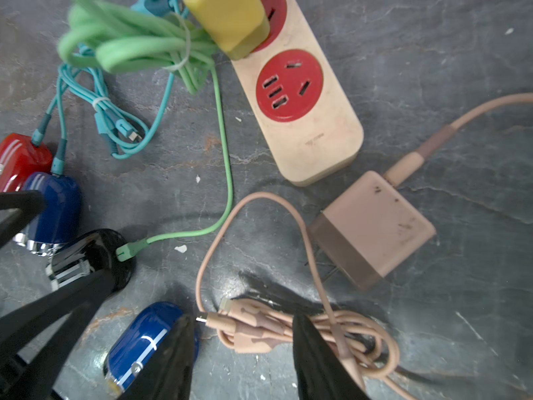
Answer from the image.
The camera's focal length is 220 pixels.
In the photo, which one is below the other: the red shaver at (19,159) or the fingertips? the fingertips
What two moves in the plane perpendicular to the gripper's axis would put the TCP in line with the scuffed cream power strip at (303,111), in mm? right 32 / up 73
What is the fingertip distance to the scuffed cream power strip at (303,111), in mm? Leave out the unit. 103
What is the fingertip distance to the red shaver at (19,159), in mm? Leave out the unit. 261
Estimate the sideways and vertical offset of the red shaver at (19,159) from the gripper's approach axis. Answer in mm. left 216 / up 24
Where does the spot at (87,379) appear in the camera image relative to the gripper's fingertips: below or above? below
